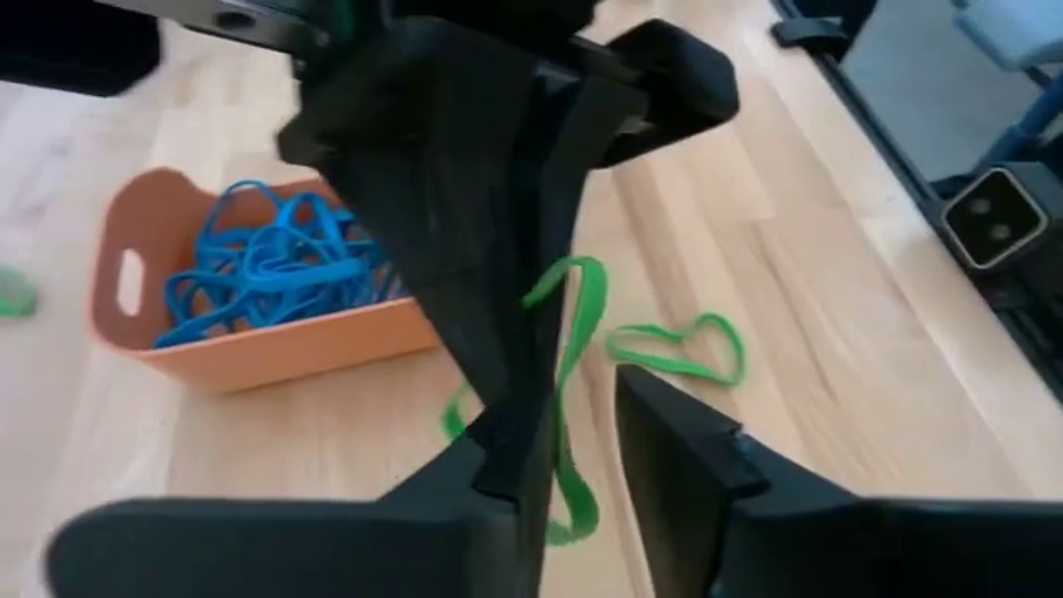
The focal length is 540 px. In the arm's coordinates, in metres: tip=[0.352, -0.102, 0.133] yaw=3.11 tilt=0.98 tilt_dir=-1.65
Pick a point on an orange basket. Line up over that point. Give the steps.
Orange basket: pixel (253, 357)
Going straight down, the gripper lands at: (542, 547)
Offset right in the image ≈ -0.119 m
Offset up in the image ≈ 0.062 m
Image right, in the arm's axes = (cos(yaw), sin(yaw)) = (cos(3.11), sin(3.11)) = (-1.000, 0.032)
Image up, in the arm's axes = (-sin(yaw), cos(yaw)) = (-0.032, -1.000)
Move = offset right × image right + offset up × image up = -0.119 × (-1.000, 0.032) + 0.062 × (-0.032, -1.000) = (0.117, -0.066) m
Target = tip + move = (0.352, -0.102) + (0.117, -0.066) = (0.469, -0.168) m
Length of the move = √(0.117² + (-0.066)²) = 0.134 m
Lined up before moving (within 0.02 m)? 0.134 ≥ 0.02, so no
